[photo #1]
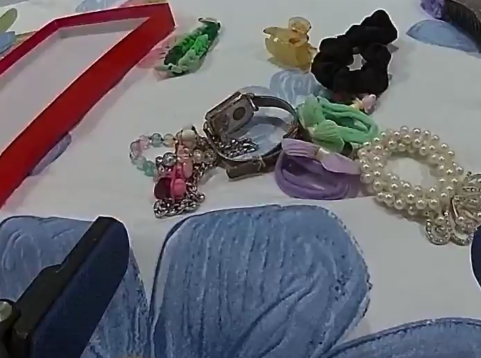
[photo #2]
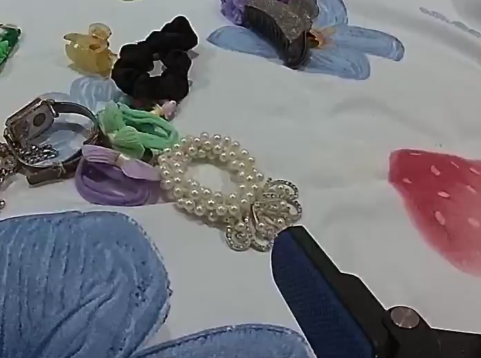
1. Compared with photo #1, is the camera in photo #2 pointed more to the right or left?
right
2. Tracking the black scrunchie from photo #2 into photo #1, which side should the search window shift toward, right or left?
right
